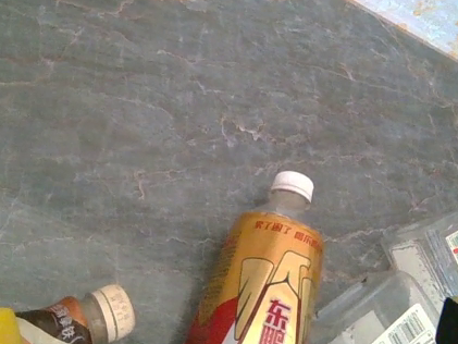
> False or true: from the camera, it is false that the gold-and-red bottle located at x=259, y=312 is left of the brown bottle located at x=58, y=329?
True.
> Would a robot that believes the gold-and-red bottle located at x=259, y=312 is further right than the brown bottle located at x=58, y=329 in this view be mistaken?
No.
